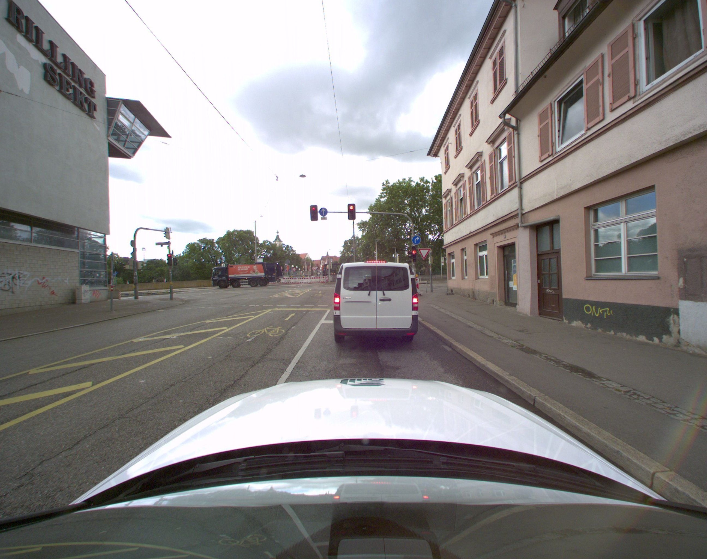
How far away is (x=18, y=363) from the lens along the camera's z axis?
4975mm

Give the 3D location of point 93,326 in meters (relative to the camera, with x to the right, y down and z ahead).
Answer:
(-9.55, 1.71, 9.53)

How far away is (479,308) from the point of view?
11.0 m

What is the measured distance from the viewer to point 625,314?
5.82m

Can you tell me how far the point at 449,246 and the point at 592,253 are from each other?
1162 cm

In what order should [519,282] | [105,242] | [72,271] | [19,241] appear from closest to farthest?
[519,282] → [19,241] → [72,271] → [105,242]

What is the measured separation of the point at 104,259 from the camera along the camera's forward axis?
63.1ft

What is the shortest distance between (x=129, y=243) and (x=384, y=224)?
1210 inches

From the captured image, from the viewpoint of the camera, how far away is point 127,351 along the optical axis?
220 inches

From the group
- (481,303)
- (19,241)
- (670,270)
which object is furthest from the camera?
(19,241)

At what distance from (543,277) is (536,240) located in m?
1.26

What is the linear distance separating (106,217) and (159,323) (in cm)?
1457

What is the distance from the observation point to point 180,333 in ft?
24.4

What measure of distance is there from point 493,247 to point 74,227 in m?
23.0

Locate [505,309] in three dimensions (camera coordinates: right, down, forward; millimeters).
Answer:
(5698, 1214, 10231)

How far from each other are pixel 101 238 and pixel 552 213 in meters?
26.4

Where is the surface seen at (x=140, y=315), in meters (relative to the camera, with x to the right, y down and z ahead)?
(-9.92, 1.69, 12.05)

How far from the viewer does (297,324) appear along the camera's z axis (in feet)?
28.1

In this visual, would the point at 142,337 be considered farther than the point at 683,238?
Yes

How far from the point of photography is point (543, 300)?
8819 millimetres

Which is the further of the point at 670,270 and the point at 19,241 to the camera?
the point at 19,241

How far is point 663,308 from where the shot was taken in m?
5.11

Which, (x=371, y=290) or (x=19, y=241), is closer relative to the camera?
(x=371, y=290)
